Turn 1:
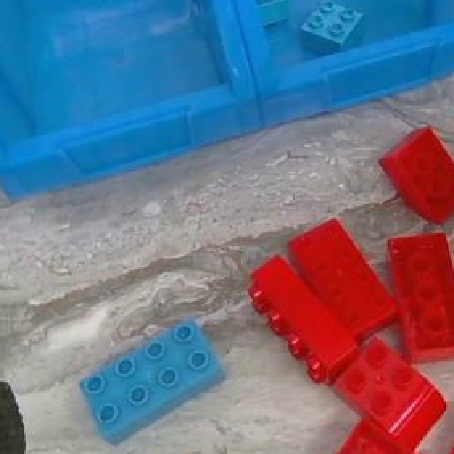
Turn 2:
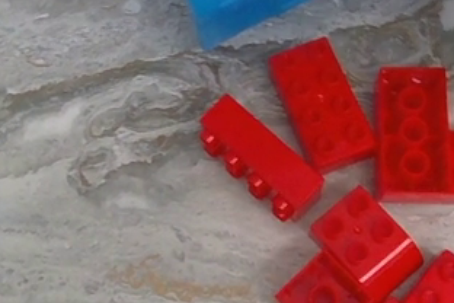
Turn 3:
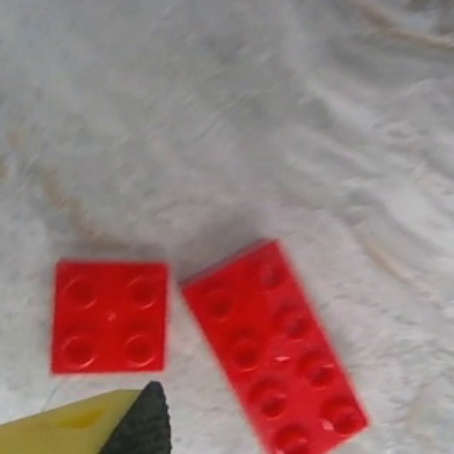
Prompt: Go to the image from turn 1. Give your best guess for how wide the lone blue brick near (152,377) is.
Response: Maybe 0.035 m.

